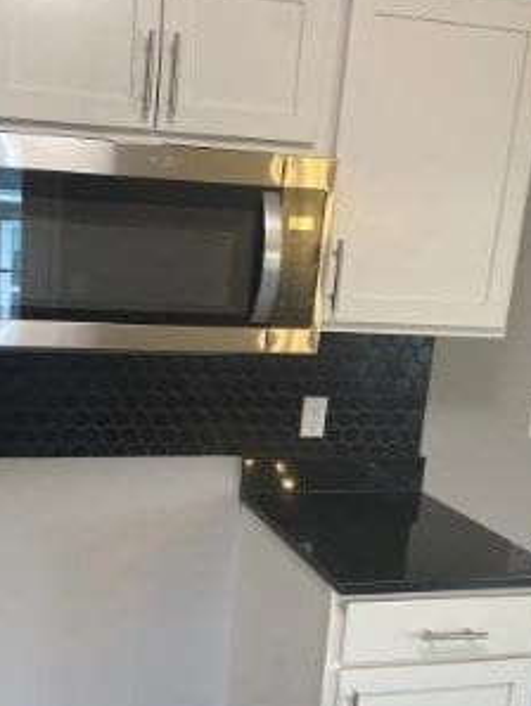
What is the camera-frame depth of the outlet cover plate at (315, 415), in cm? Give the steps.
Edge pixels: (316, 396), (311, 439)
Physical size across the view ~ 11.6 cm
Size in pixels = sqrt((316 - 311)**2 + (439 - 396)**2) = 43 px
Focal length ~ 830 px
Distance = focal length * physical size / size in pixels = 830 * 11.6 / 43 = 223.9 cm
